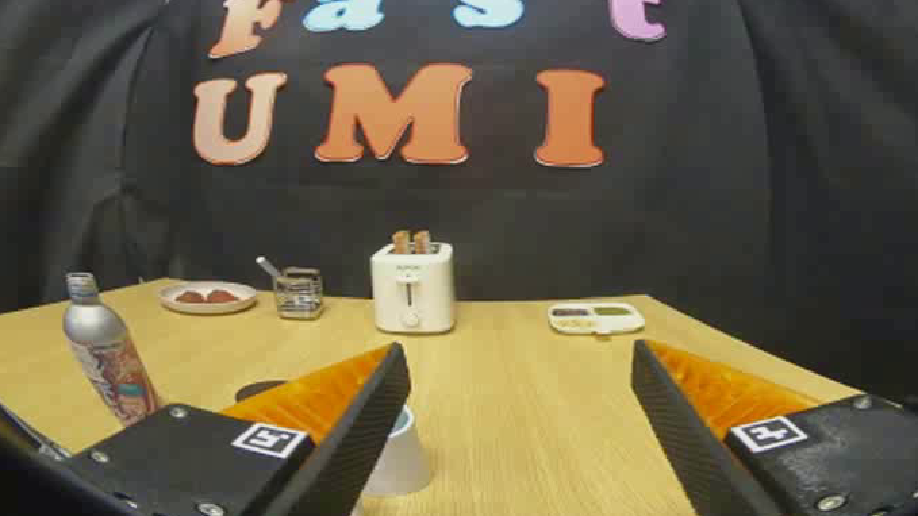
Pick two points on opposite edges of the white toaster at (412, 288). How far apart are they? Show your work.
Actual size ≈ 12.6 cm
Edges: (372, 291), (453, 286)
Apparent size = √((453 - 372)² + (291 - 286)²) = 81 px
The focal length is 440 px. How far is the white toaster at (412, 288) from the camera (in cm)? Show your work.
Depth = focal length · actual size / apparent size = 440 · 12.6 / 81 = 68.4 cm
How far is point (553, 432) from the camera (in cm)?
34.5
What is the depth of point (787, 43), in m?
0.883
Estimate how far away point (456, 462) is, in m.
0.291
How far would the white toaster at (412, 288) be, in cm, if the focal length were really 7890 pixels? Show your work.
Depth = focal length · actual size / apparent size = 7890 · 12.6 / 81 = 1227.3 cm
